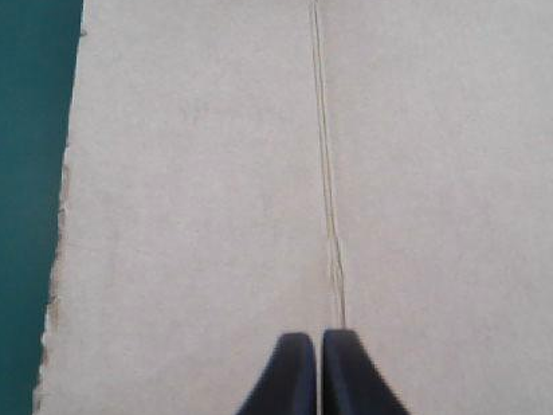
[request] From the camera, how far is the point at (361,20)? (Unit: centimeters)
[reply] 28.4 cm
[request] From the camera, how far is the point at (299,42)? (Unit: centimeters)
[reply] 28.3 cm
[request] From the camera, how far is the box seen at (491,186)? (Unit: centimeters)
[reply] 24.6 cm
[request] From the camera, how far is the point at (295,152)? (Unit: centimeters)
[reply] 26.1 cm
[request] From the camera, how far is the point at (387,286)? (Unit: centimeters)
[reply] 23.5 cm
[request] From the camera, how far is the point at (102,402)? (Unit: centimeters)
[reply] 23.0 cm
